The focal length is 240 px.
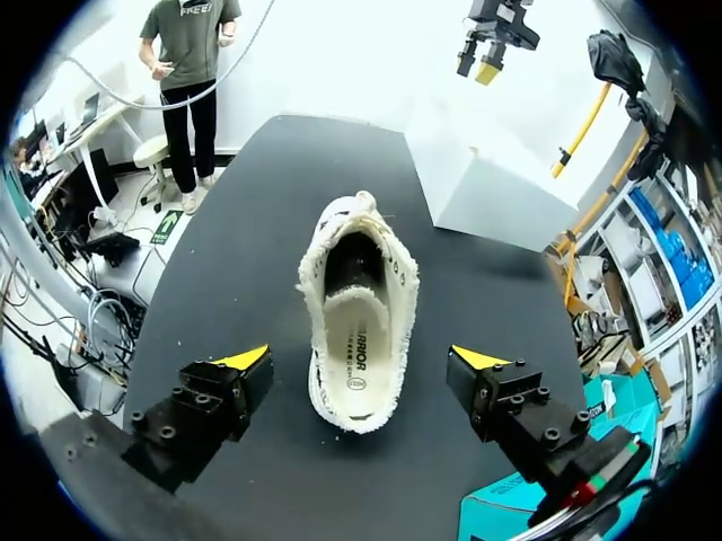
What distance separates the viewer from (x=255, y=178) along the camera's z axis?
0.351m

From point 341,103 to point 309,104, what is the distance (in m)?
0.207

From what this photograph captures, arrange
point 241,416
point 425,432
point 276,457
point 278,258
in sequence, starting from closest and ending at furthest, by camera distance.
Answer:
point 241,416
point 276,457
point 425,432
point 278,258

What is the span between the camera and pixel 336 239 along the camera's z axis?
200 millimetres

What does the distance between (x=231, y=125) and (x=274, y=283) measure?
1.757 metres

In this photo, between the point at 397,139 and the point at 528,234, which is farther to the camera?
the point at 397,139

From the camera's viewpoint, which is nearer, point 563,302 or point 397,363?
point 397,363

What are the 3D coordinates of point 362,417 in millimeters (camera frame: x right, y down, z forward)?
(-1, 122, 166)

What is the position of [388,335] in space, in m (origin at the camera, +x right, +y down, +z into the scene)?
(0.022, 0.059, 0.203)

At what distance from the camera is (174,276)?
0.223 metres

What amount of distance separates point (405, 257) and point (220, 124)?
6.286ft

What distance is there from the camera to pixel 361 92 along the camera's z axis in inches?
45.17

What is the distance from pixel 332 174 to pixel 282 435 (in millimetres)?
391

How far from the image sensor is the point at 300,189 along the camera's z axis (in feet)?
1.160

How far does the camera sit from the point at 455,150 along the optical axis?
0.318 meters

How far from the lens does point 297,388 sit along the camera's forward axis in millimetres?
196

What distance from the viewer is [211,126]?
1042 mm

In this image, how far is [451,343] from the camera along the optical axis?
25.9 centimetres

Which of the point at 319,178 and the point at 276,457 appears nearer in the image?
the point at 276,457

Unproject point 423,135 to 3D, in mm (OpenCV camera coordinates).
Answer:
(130, -287, 448)

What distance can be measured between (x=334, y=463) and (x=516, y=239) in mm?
460

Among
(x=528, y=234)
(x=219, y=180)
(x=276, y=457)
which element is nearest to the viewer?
(x=276, y=457)

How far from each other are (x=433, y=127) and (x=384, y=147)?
140mm
